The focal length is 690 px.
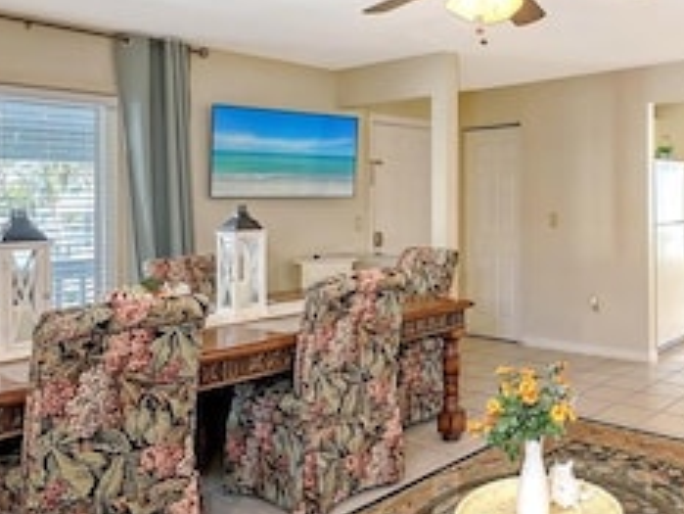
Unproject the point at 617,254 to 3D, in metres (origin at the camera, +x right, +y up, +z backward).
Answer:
(2.22, 0.01, -5.20)

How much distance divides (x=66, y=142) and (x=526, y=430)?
3872 mm

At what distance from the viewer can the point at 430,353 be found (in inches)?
156

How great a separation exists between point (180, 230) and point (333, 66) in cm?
170

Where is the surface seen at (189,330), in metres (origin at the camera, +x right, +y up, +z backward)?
(-0.42, -0.22, -2.46)

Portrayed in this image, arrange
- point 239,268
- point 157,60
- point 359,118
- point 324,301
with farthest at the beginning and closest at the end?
point 359,118, point 157,60, point 239,268, point 324,301

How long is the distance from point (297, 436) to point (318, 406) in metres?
0.16

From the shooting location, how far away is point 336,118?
5714 mm

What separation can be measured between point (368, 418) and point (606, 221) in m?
3.11

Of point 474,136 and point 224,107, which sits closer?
point 224,107

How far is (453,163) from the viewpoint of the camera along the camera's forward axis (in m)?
4.67

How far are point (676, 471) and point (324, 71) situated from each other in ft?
13.5

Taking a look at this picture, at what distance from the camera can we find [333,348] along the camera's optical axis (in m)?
2.87

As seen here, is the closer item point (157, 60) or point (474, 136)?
point (157, 60)

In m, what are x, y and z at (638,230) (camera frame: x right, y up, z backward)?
(2.33, 0.19, -5.03)

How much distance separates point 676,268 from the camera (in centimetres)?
536

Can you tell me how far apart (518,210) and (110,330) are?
4361 mm

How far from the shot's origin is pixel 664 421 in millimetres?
3652

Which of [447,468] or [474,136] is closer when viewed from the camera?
[447,468]

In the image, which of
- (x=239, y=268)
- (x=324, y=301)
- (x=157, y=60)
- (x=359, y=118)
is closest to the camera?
(x=324, y=301)

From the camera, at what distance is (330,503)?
9.87ft

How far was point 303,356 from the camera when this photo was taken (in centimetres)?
292

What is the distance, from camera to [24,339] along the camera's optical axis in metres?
3.18
